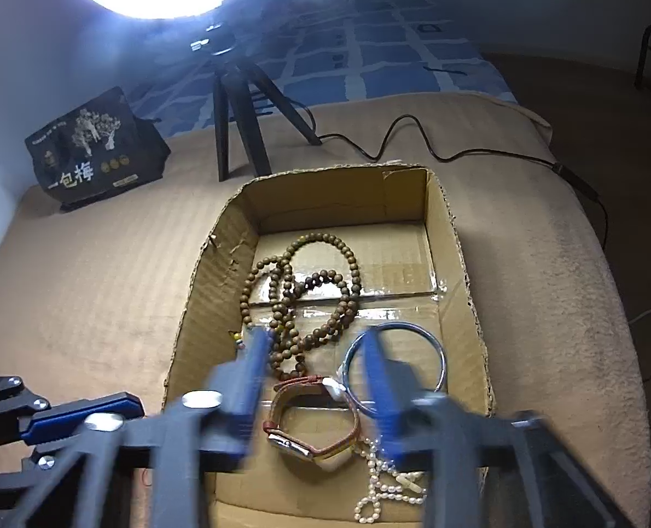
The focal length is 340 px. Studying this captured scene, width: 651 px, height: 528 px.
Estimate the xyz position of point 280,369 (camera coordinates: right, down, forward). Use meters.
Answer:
(-0.032, 0.076, 0.233)

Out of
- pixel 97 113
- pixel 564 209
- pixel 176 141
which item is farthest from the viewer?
pixel 176 141

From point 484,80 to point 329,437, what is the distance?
556 millimetres

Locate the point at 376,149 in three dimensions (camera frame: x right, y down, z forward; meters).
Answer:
(0.059, -0.131, 0.367)

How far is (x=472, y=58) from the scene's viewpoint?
1.699 feet

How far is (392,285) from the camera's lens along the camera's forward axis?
25.5 cm

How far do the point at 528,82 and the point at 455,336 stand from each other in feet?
4.374

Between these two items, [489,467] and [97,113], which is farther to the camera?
[97,113]

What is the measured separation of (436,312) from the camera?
0.774ft

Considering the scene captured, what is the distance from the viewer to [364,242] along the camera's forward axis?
0.932 feet

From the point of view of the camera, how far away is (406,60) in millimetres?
546

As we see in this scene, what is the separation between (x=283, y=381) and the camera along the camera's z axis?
0.226 metres

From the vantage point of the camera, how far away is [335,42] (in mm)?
680

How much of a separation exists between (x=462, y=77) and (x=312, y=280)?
17.93 inches

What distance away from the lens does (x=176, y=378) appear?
18.6cm

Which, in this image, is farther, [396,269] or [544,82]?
[544,82]

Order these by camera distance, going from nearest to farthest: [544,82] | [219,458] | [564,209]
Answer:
[219,458], [564,209], [544,82]

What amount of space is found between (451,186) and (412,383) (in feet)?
0.884

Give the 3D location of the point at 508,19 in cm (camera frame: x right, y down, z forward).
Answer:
(84.0, -108.4, 104.4)

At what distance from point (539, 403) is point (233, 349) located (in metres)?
0.227

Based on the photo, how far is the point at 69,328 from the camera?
30.3 cm

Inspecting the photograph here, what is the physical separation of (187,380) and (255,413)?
143mm

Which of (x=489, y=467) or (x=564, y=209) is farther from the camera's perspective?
(x=564, y=209)
